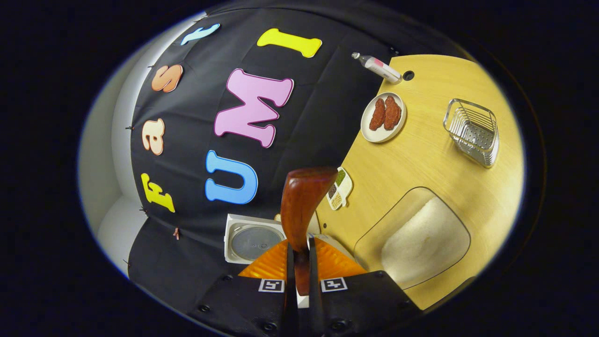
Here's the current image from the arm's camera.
[request] What depth would a depth sensor at the camera report for pixel (300,233) in cm? Just the number.
[reply] 10.2
[request] Tell me if pixel (405,98) is beyond 20 cm from the camera. Yes or no?
[reply] Yes
[request] Depth to pixel (214,84), please. Answer in cm. Just the number.
[reply] 49.6
[request] Please tell me the depth of pixel (321,212) as seen from the camera. Answer in cm. Just the number.
[reply] 72.0
